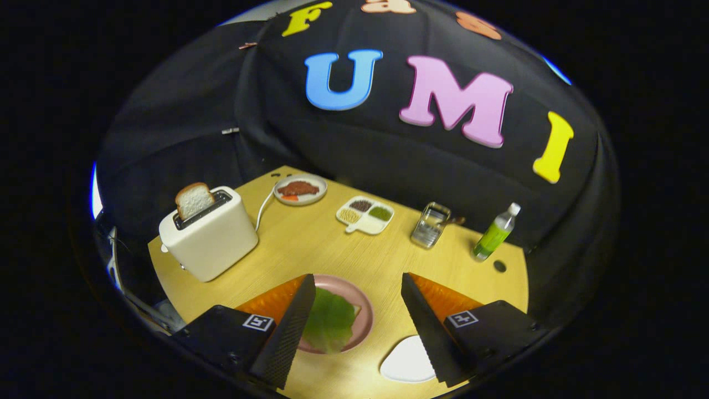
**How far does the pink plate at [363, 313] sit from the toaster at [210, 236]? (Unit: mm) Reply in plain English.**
Close to 347 mm.

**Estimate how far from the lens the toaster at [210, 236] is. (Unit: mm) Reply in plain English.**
Looks like 265 mm.

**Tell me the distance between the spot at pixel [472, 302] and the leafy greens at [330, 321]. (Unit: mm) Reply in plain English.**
~265 mm

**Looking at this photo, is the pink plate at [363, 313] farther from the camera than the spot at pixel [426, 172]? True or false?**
false

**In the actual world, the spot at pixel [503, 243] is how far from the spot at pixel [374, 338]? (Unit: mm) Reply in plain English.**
It's about 552 mm.

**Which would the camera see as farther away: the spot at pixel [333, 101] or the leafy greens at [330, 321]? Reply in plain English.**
The more distant is the spot at pixel [333, 101].

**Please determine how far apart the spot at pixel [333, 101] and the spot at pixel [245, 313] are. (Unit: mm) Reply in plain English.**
I get 715 mm.

